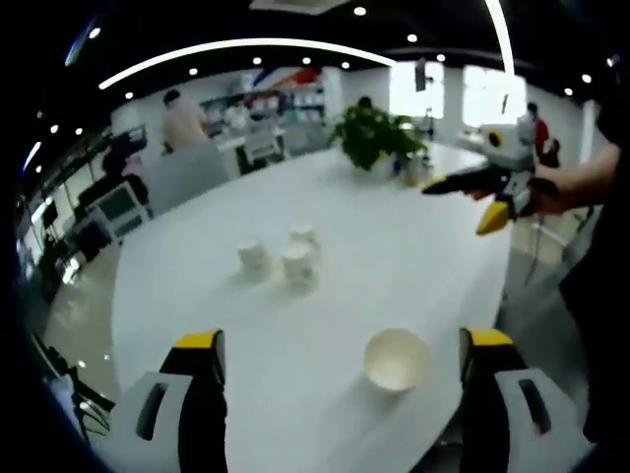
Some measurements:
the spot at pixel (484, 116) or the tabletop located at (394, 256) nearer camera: tabletop located at (394, 256)
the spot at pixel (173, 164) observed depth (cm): 76.5
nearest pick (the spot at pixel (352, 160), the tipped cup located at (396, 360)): tipped cup located at (396, 360)
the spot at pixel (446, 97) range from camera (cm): 376.4
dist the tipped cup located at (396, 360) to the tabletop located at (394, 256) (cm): 29.2
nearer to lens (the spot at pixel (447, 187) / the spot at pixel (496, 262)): spot at pixel (447, 187)
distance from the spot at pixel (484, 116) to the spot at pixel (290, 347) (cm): 561.7
